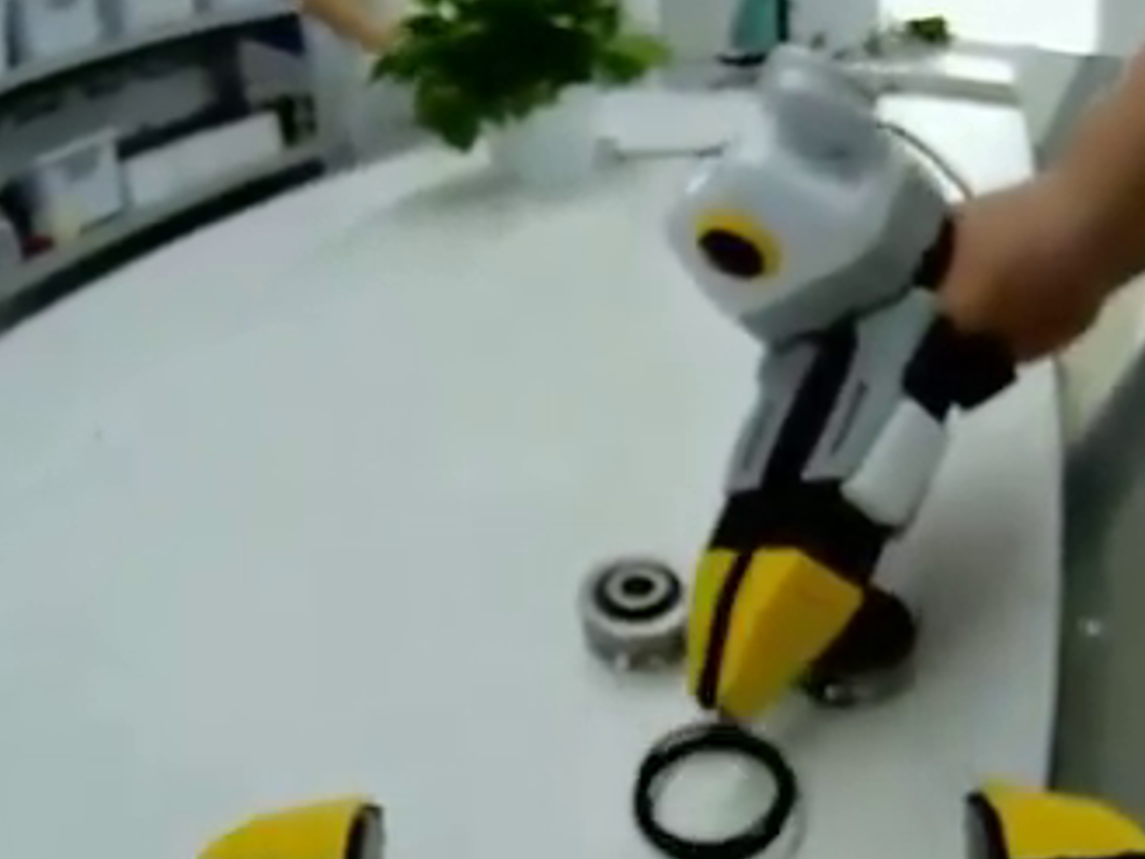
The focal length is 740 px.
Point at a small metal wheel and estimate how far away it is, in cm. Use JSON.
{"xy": [628, 599], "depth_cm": 24.6}
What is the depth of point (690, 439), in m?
0.363
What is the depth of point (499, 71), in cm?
77.0
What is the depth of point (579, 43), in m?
0.761
